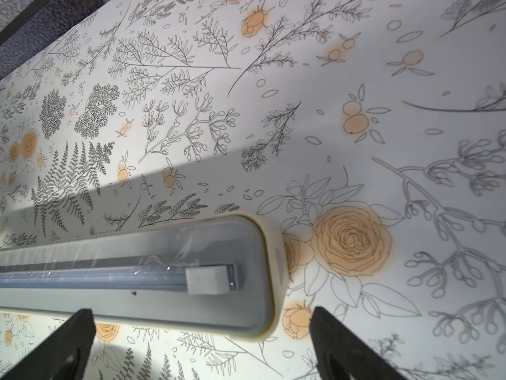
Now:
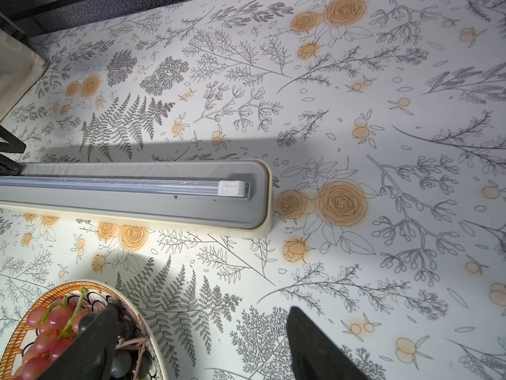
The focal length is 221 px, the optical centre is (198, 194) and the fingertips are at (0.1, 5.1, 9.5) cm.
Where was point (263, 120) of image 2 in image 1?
[218, 138]
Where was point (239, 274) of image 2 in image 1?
[233, 363]
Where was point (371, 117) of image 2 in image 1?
[366, 95]
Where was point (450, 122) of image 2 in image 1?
[501, 70]
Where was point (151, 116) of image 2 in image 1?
[94, 166]
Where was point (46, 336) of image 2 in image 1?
out of view
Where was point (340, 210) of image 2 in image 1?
[350, 251]
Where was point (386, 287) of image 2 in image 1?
[451, 368]
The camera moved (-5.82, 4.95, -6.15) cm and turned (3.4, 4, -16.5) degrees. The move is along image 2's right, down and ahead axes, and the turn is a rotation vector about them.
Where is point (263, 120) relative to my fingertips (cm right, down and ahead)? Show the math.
Match in image 1: (218, 138)
Lens distortion: small
With the camera's turn undone = (218, 138) rotated by (-3.4, -4, 16.5) degrees = (216, 158)
Shift in x = 216 - 263 = -47 px
Pixels from centre = 216 - 198 = 18 px
Depth = (focal length * move right - pixels from centre * move ahead) / shift = (221 * (-5.82) - 18 * (-6.15)) / (-47) = (-1286.22 - (-110.7)) / (-47) = -1175.52 / (-47) = 25.0 cm
Right of the camera ~ 7.4 cm
Down from the camera ~ -7.8 cm
Offset = (right, down, depth) - fingertips = (7.4, -7.8, 25.0) - (0.1, 5.1, 9.5) = (7.3, -12.9, 15.5) cm
Would the fingertips close on that exact spot? no
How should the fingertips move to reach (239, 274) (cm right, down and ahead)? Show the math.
Match in image 1: (233, 363)
Lens distortion: small
With the camera's turn undone = (233, 363) rotated by (-3.4, -4, 16.5) degrees = (165, 385)
Shift in y = 385 - 274 = 111 px
Pixels from centre = 385 - 194 = 191 px
Depth = (focal length * move down - pixels from centre * move ahead) / shift = (221 * 4.95 - 191 * (-6.15)) / 111 = (1093.95 - (-1174.65)) / 111 = 2268.6 / 111 = 20.4 cm
Right of the camera ~ 3.8 cm
Down from the camera ~ 6.9 cm
Offset = (right, down, depth) - fingertips = (3.8, 6.9, 20.4) - (0.1, 5.1, 9.5) = (3.7, 1.8, 10.9) cm
Would the fingertips close on that exact spot? no
